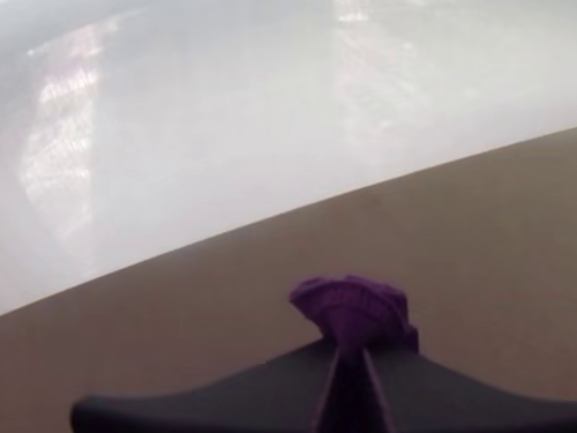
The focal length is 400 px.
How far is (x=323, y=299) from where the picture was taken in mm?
111

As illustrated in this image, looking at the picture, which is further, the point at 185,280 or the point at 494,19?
the point at 494,19

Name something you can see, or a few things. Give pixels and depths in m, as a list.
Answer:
- purple-looking cloth (354, 311): 0.105 m

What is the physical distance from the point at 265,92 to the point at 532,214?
0.256m

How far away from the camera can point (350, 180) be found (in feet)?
1.502

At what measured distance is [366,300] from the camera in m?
0.107

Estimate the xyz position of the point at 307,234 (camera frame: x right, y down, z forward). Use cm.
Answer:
(1.3, 1.3, 27.5)

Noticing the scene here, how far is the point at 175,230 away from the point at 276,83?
18.5cm

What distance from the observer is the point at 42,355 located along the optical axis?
22.5cm

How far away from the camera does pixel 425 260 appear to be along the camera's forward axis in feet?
0.815

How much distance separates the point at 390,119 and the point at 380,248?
0.215 metres

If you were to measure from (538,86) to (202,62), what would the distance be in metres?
0.449

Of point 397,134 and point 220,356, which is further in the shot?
point 397,134

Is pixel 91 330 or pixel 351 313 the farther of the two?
pixel 91 330

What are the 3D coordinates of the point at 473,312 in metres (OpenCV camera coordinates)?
(0.111, 0.058, 0.217)

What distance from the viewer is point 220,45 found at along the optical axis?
31.8cm

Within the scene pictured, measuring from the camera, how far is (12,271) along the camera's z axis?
368 mm

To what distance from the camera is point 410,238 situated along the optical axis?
0.263 meters
